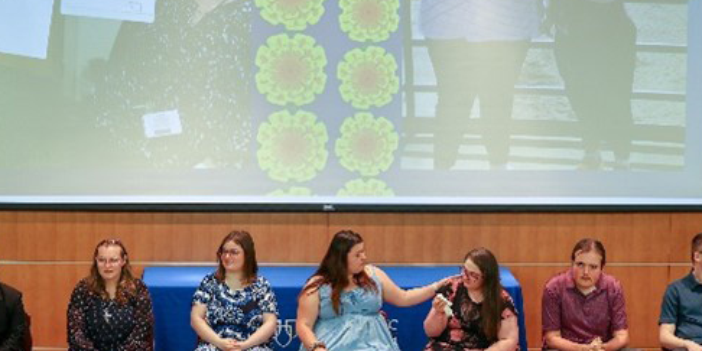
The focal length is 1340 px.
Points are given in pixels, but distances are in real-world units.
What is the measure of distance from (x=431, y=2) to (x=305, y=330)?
92.5 inches

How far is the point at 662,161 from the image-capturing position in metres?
7.83

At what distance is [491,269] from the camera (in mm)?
6019

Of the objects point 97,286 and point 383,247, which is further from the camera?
point 383,247

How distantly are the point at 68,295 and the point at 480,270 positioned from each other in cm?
281

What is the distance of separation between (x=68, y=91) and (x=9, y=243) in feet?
3.09

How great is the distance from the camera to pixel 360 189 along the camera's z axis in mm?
7707

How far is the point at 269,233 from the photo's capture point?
7.72 metres

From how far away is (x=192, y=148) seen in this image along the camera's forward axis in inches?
301

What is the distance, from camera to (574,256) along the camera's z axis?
630 cm

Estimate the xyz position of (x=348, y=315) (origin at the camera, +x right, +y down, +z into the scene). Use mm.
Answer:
(-10, 652, 6240)

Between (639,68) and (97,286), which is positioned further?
(639,68)

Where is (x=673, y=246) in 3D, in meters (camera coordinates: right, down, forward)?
(1.90, 0.42, 7.88)

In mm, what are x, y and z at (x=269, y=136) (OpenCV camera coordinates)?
(-464, -222, 7648)

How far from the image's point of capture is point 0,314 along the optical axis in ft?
20.0

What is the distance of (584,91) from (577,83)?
0.22ft

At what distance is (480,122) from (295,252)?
130 cm

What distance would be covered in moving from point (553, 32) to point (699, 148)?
1.10 meters

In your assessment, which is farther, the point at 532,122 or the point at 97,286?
the point at 532,122

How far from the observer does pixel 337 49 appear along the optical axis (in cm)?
765

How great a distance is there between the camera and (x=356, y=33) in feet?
25.1
